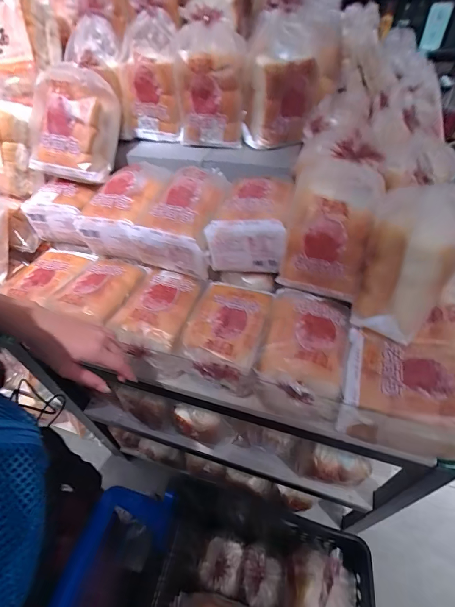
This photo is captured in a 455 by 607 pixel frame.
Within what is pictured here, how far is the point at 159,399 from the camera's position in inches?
29.58

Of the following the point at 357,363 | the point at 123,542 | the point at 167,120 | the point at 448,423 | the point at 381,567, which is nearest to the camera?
the point at 448,423

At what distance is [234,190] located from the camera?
0.60 meters

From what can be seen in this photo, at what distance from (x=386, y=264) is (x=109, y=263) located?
536 mm

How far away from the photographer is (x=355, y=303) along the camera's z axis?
0.53 metres

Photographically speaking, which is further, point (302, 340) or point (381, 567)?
point (381, 567)

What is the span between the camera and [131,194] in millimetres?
636

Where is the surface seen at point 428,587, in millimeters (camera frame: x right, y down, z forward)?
(645, 908, 988)

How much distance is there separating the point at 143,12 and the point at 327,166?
1.702ft

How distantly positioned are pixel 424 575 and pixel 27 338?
1.37 metres

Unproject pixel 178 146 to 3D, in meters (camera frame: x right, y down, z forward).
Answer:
(-0.117, -0.377, 0.741)

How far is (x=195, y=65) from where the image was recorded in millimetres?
586

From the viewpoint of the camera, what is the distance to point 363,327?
0.52 m

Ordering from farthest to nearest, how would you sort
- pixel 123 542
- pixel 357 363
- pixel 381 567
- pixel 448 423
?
1. pixel 381 567
2. pixel 123 542
3. pixel 357 363
4. pixel 448 423

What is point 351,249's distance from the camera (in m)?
0.48

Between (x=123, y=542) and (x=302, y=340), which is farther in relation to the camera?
(x=123, y=542)

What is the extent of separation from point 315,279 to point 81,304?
0.42 metres

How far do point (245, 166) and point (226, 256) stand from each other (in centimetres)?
21.6

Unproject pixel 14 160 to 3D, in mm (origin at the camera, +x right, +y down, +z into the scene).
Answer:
(-448, -300, 649)

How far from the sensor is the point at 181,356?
518 millimetres

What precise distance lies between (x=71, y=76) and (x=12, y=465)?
66.8 cm

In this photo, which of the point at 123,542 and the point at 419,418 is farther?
the point at 123,542

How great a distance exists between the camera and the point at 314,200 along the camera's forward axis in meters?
0.49
